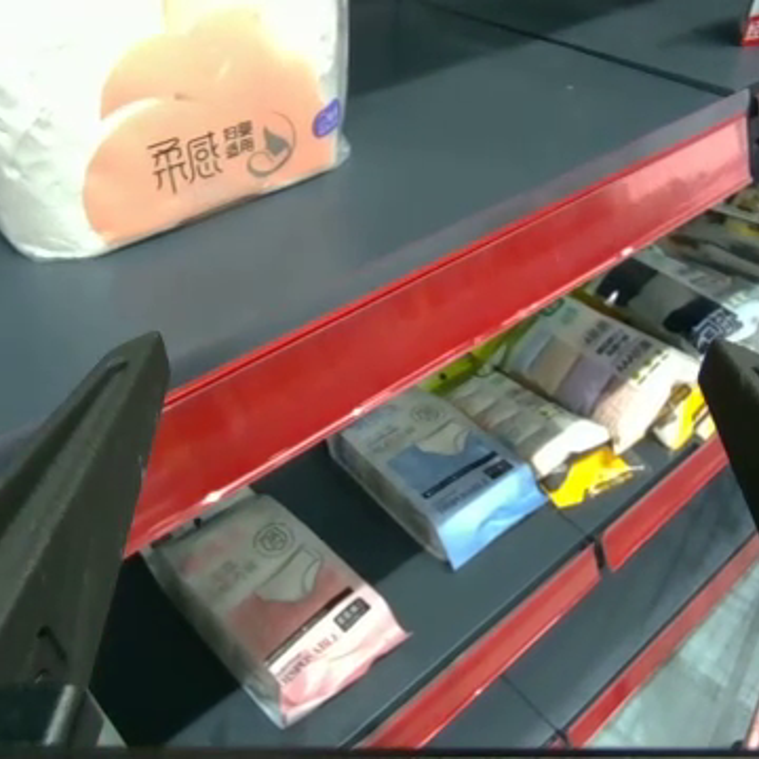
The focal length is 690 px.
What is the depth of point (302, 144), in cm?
30.0
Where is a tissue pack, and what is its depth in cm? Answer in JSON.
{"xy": [437, 471], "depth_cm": 68.3}
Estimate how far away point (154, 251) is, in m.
0.276
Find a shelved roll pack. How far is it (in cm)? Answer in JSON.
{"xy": [142, 112], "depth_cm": 25.1}
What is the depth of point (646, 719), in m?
1.032
